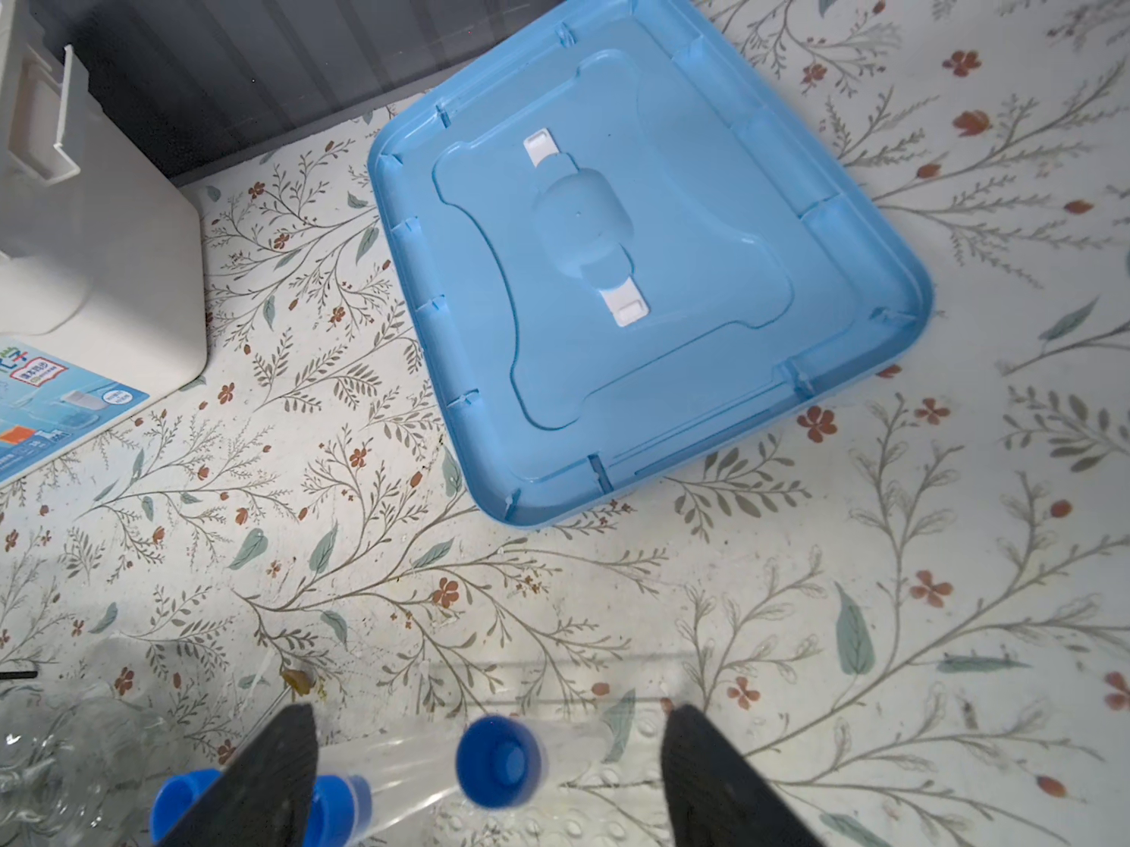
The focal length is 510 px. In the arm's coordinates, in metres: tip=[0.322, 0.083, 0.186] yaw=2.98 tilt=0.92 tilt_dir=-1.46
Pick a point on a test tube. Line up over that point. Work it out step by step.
Test tube: at (514, 753)
Where the gripper would land: (505, 727)
Gap right in the picture ≈ 0.000 m
Gap up in the picture ≈ -0.005 m
Picture right, in the arm's axes = (cos(yaw), sin(yaw)) = (cos(2.98), sin(2.98)) = (-0.987, 0.161)
Picture up, in the arm's axes = (-sin(yaw), cos(yaw)) = (-0.161, -0.987)
Move = gap right × picture right + gap up × picture up = 0.000 × (-0.987, 0.161) + (-0.005) × (-0.161, -0.987) = (0.001, 0.005) m
New position = tip + move = (0.322, 0.083) + (0.001, 0.005) = (0.323, 0.088) m
Distance to move = √(0.001² + 0.005²) = 0.005 m
Lined up already (within 0.02 m)? 0.005 < 0.02, so yes
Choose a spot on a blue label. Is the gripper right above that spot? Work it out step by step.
Blue label: at (9, 406)
Where the gripper would land: (505, 727)
Gap right in the picture ≈ -0.395 m
Gap up in the picture ≈ 0.179 m
Picture right, in the arm's axes = (cos(yaw), sin(yaw)) = (cos(2.98), sin(2.98)) = (-0.987, 0.161)
Picture up, in the arm's axes = (-sin(yaw), cos(yaw)) = (-0.161, -0.987)
Move = gap right × picture right + gap up × picture up = -0.395 × (-0.987, 0.161) + 0.179 × (-0.161, -0.987) = (0.361, -0.240) m
New position = tip + move = (0.322, 0.083) + (0.361, -0.240) = (0.683, -0.157) m
Distance to move = √(0.361² + (-0.240)²) = 0.433 m
Lined up (within 0.02 m)? 0.433 ≥ 0.02, so no
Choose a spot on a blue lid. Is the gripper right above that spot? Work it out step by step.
Blue lid: at (656, 273)
Where the gripper would land: (505, 727)
Gap right in the picture ≈ 0.051 m
Gap up in the picture ≈ 0.210 m
Picture right, in the arm's axes = (cos(yaw), sin(yaw)) = (cos(2.98), sin(2.98)) = (-0.987, 0.161)
Picture up, in the arm's axes = (-sin(yaw), cos(yaw)) = (-0.161, -0.987)
Move = gap right × picture right + gap up × picture up = 0.051 × (-0.987, 0.161) + 0.210 × (-0.161, -0.987) = (-0.084, -0.199) m
New position = tip + move = (0.322, 0.083) + (-0.084, -0.199) = (0.238, -0.116) m
Distance to move = √((-0.084)² + (-0.199)²) = 0.216 m
Lined up (within 0.02 m)? 0.216 ≥ 0.02, so no
